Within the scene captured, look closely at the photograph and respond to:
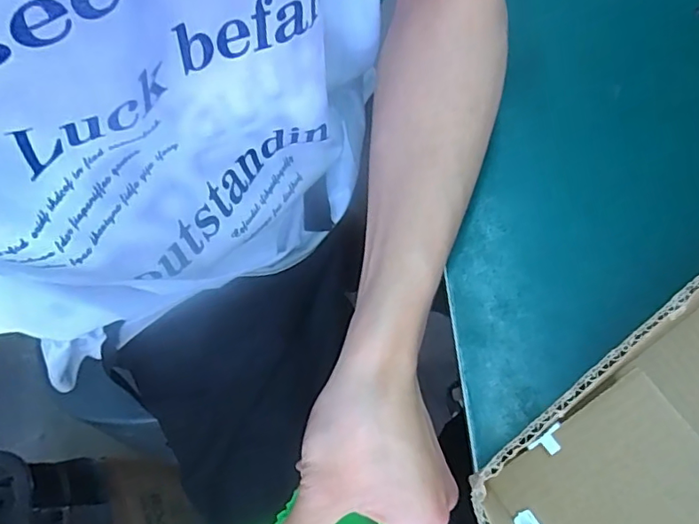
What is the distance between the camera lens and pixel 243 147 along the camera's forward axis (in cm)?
34.2

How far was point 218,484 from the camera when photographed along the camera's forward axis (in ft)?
1.250

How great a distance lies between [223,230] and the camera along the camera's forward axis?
0.342 m

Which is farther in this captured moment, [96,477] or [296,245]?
[96,477]

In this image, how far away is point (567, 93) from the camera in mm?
365

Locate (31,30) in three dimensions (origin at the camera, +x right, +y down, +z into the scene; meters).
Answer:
(-0.103, -0.076, 0.205)

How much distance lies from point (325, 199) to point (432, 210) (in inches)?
7.72

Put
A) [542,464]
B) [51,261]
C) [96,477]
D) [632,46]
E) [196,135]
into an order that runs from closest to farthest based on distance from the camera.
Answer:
1. [542,464]
2. [51,261]
3. [196,135]
4. [632,46]
5. [96,477]

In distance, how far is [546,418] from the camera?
19.3cm

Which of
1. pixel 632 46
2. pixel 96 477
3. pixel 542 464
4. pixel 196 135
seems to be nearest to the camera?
pixel 542 464

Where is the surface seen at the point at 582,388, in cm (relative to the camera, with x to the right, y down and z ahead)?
(9.1, 4.9, 19.5)

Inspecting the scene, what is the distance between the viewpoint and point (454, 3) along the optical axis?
0.994ft

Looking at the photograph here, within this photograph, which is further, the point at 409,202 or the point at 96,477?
the point at 96,477

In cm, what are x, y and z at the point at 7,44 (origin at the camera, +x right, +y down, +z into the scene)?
(-11.1, -7.1, 20.5)

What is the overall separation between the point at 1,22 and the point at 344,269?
28.1 centimetres

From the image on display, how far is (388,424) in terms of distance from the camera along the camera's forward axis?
0.247 m

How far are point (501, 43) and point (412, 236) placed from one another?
0.136 m

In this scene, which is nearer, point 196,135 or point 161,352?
point 196,135

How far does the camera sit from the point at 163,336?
16.81 inches

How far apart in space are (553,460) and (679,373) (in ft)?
0.302

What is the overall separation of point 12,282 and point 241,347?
14.7cm

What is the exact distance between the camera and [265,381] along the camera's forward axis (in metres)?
0.404
